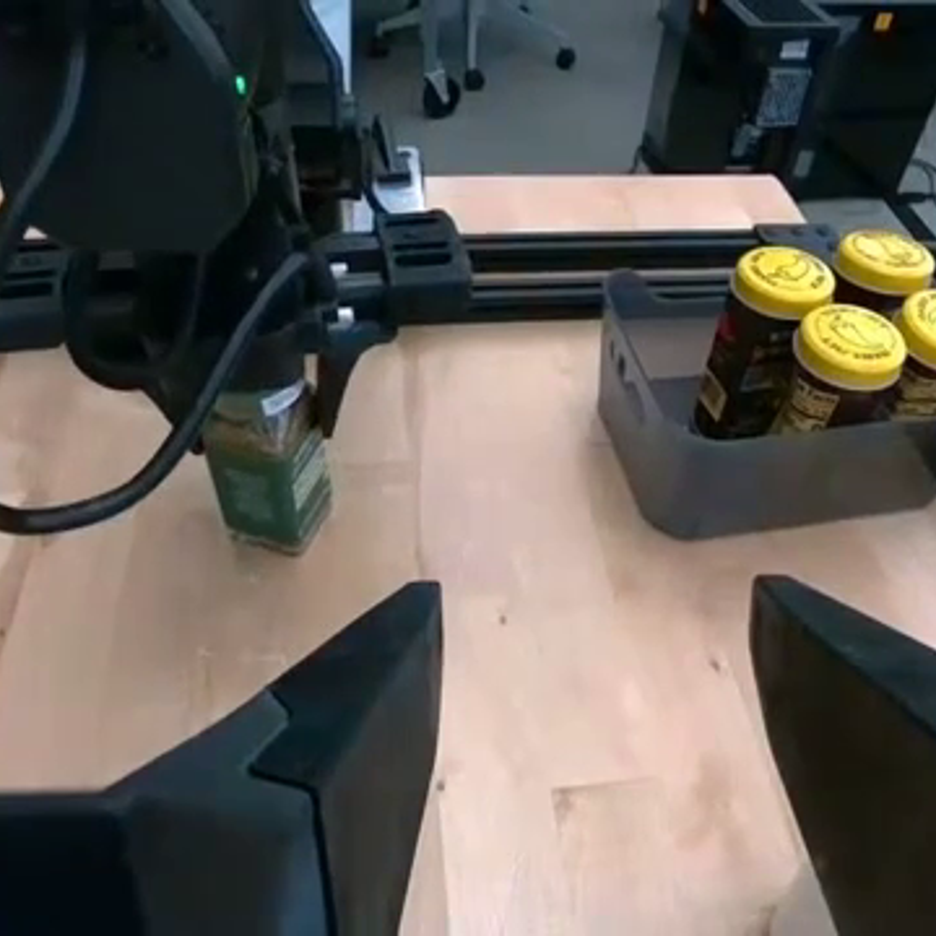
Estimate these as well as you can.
The approach depth from the fingertips to the dark grey tray located at (804,479) is about 11.5 inches.
The side of the gripper that the dark grey tray located at (804,479) is on is the right.
